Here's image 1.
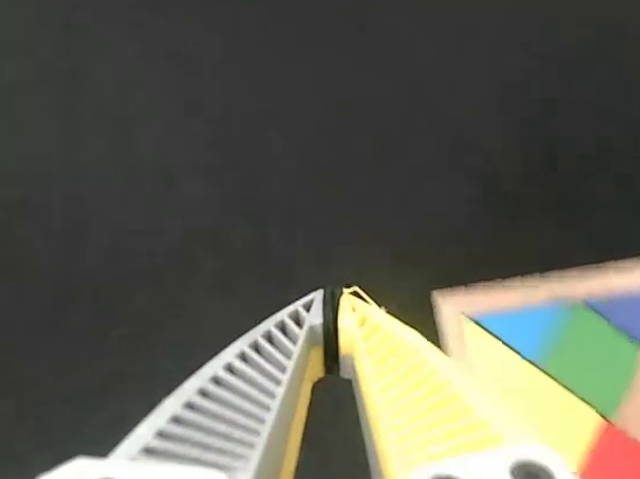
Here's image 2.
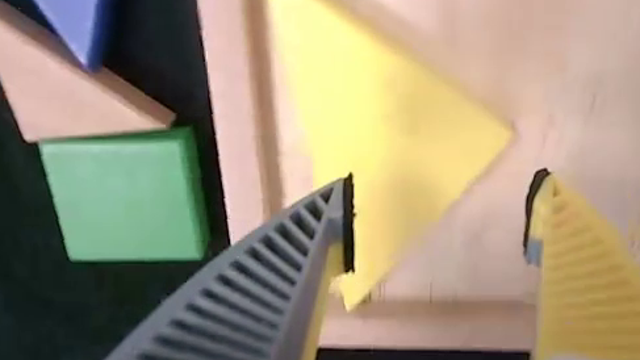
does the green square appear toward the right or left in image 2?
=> left
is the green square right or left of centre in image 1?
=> right
